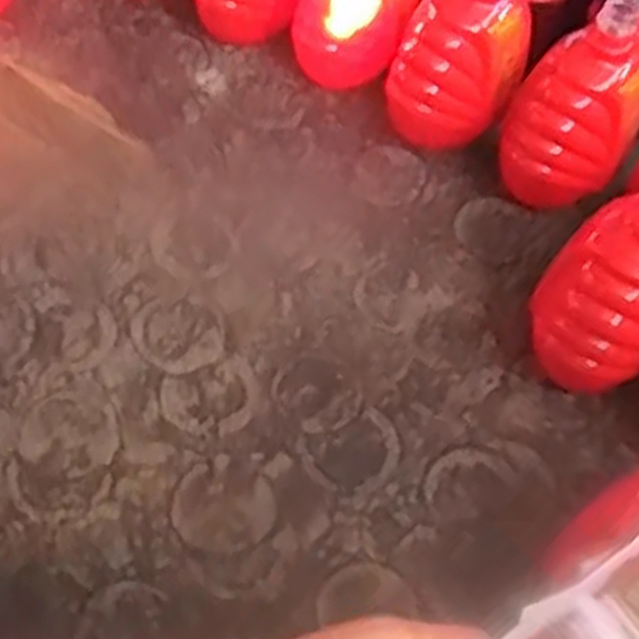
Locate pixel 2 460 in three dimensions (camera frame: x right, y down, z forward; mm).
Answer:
(-211, 94, 680)

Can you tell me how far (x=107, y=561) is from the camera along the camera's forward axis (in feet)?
2.12

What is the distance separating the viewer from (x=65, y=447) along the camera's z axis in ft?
2.26

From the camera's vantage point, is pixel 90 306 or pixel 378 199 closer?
pixel 90 306

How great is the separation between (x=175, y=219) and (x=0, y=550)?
0.28m

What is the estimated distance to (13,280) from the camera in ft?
2.50

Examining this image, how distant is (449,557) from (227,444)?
166 millimetres

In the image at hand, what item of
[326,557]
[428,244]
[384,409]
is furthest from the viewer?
[428,244]

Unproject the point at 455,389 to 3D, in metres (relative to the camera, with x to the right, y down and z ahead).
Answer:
(0.097, 0.050, 0.734)

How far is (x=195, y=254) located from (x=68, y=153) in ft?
0.49

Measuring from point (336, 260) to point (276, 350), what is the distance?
9.5cm

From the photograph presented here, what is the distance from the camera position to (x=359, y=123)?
0.87 meters

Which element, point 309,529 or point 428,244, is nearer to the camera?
point 309,529

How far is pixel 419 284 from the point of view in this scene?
78.2cm

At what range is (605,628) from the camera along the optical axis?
34.7 centimetres

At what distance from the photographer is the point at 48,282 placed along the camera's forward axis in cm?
76.0

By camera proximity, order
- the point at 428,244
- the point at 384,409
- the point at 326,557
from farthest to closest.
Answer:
the point at 428,244 > the point at 384,409 > the point at 326,557

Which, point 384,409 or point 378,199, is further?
point 378,199

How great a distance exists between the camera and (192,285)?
0.76 metres

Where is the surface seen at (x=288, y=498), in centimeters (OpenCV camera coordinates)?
(-2.0, 11.8, 68.0)

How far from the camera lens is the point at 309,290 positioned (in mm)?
768

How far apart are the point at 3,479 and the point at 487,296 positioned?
0.37m

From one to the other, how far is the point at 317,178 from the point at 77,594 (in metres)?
0.38
